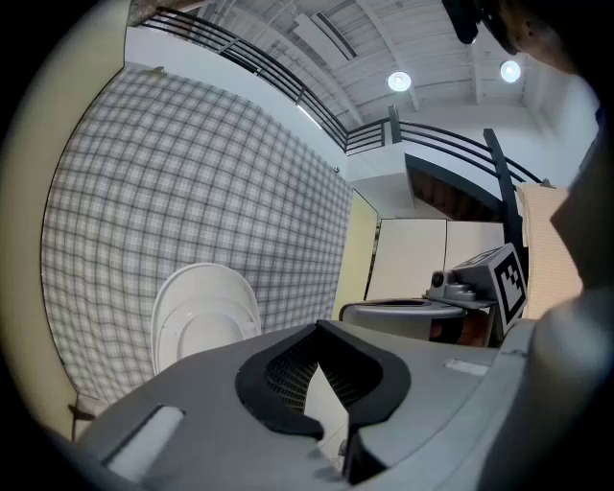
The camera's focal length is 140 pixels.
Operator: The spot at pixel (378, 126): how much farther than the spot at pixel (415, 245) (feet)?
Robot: 1.7 ft.
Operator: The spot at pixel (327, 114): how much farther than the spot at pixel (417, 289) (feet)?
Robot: 2.3 ft.
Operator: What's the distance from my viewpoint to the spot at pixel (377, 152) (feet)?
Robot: 6.6 ft.
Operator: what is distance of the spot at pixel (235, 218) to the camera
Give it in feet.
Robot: 1.9 ft.
